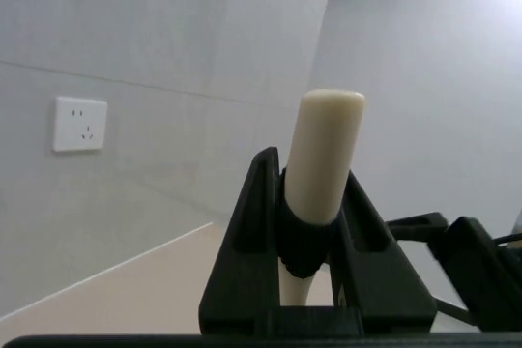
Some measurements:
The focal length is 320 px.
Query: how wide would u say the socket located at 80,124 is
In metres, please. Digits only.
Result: 0.087
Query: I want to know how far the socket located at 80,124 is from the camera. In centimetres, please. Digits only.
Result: 52.8
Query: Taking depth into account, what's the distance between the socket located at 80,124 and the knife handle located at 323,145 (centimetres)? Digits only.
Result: 57.7
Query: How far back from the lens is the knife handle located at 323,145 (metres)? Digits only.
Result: 0.068
